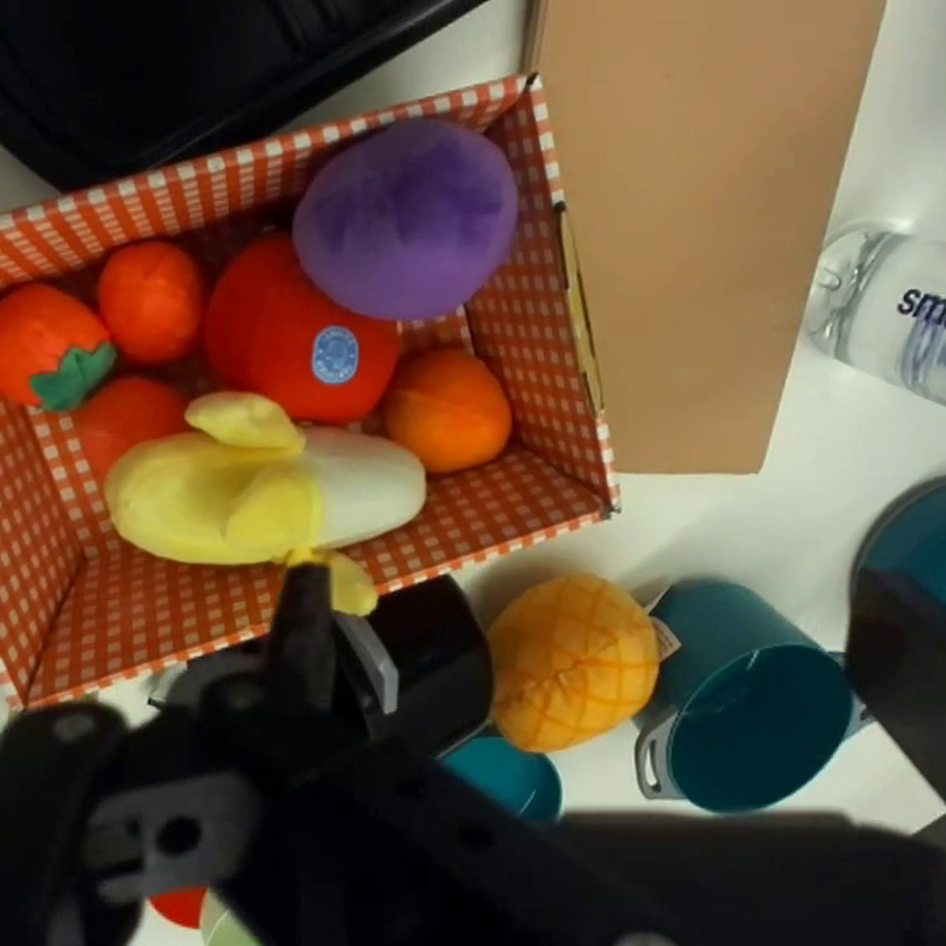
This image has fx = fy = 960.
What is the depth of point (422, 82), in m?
0.437
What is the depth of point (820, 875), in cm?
8.9
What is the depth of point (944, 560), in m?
0.566
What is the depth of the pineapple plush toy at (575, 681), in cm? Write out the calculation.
Physical size ≈ 8.2 cm
Edges: (543, 584), (594, 736)
Size in the image = √((594 − 543)² + (736 − 584)²) = 160 px
Distance = focal length × physical size / size in the image = 960 × 8.2 / 160 = 49.2 cm
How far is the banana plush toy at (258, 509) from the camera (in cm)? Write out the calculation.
Physical size ≈ 5.9 cm
Edges: (243, 563), (287, 416)
Size in the image = √((287 − 243)² + (563 − 416)²) = 153 px
Distance = focal length × physical size / size in the image = 960 × 5.9 / 153 = 37.0 cm
